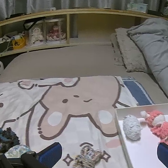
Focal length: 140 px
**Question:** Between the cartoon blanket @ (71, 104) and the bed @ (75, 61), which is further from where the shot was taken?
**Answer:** bed

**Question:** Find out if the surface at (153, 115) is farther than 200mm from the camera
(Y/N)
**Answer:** Y.

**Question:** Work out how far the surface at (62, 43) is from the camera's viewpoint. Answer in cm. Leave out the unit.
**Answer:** 115.6

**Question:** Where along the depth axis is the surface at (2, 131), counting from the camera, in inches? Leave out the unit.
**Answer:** 13.7

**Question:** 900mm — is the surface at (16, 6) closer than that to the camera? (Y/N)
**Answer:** N.

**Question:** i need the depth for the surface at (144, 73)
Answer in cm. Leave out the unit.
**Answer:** 79.5

